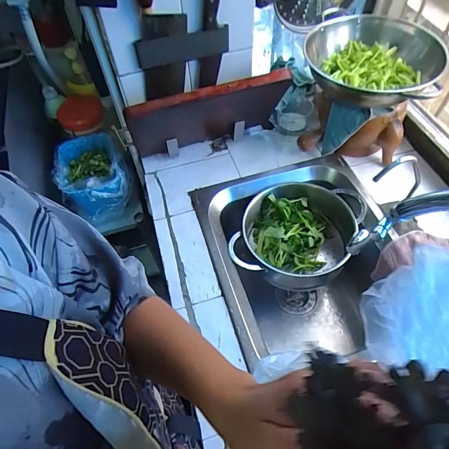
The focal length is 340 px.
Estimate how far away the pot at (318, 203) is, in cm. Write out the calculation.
Edges: (246, 207), (348, 260)
Actual size ≈ 27.6 cm
Size in pixels = √((348 − 246)² + (260 − 207)²) = 115 px
Depth = focal length × actual size ÷ size in pixels = 340 × 27.6 ÷ 115 = 81.6 cm
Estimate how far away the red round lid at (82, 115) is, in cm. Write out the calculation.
Edges: (56, 115), (103, 115)
Actual size ≈ 13.7 cm
Size in pixels = 103 − 56 = 47 px
Depth = focal length × actual size ÷ size in pixels = 340 × 13.7 ÷ 47 = 99.1 cm
